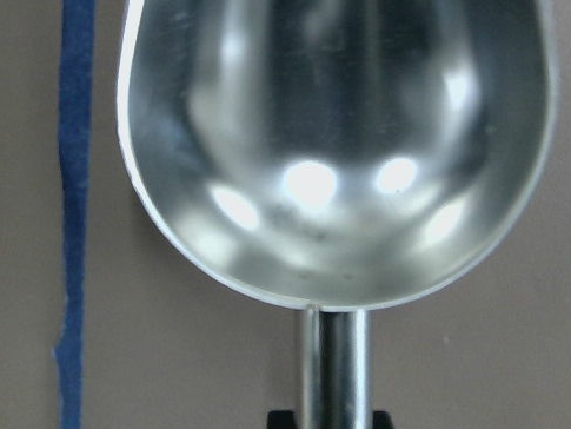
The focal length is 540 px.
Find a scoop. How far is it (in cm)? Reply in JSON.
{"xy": [334, 91], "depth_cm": 13.7}
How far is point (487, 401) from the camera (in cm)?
18.3
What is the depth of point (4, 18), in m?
0.160
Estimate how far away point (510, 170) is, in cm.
14.7
